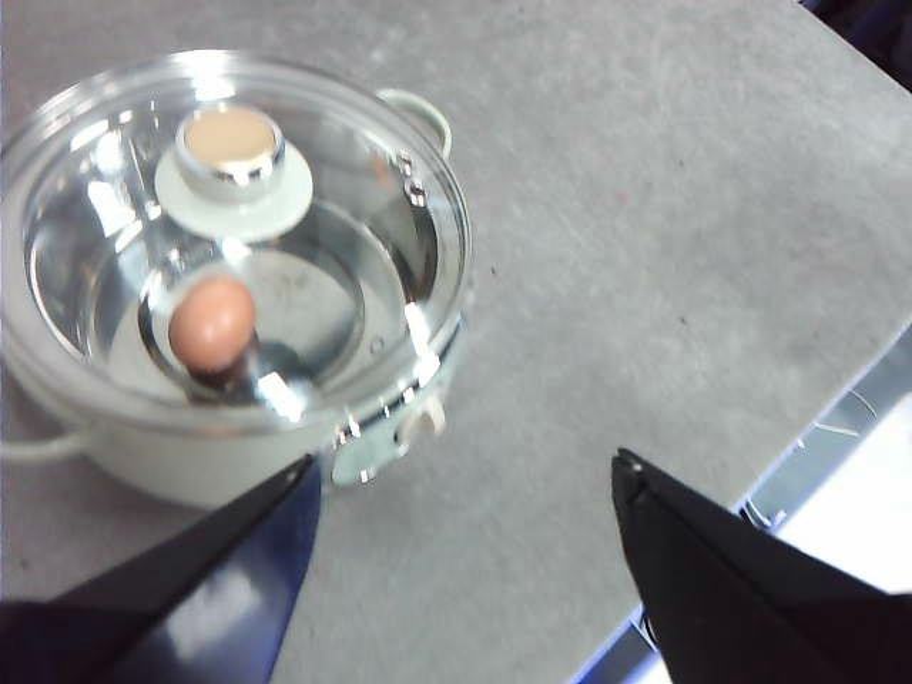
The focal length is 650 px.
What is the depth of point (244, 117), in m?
0.292
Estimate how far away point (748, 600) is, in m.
0.082
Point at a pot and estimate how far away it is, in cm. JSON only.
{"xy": [175, 171], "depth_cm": 29.7}
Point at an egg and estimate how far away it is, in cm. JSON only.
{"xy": [210, 328], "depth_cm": 34.7}
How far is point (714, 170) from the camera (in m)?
0.630
